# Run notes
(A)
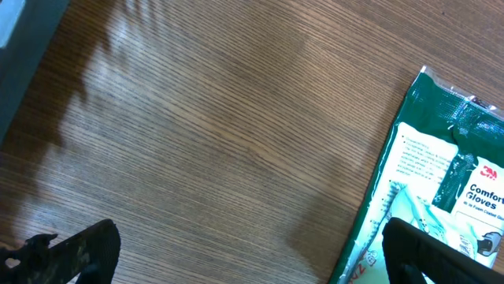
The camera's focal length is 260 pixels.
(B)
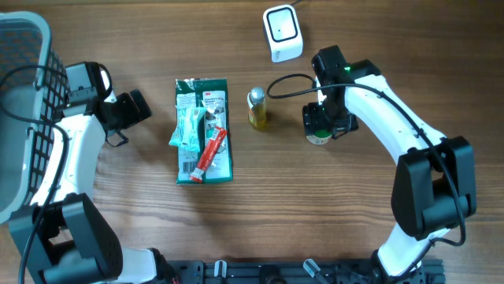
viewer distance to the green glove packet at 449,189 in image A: 0.201 m
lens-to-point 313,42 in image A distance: 0.193 m
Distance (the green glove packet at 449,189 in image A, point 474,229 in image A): 0.040 m
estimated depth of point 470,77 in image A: 0.216 m
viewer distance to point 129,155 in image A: 0.178 m
